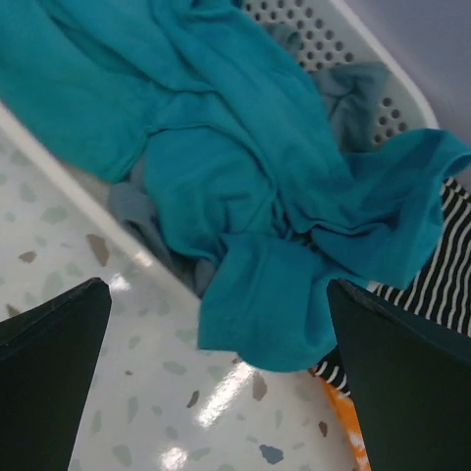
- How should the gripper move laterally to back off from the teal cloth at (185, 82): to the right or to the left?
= right
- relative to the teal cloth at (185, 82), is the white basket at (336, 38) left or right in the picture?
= right
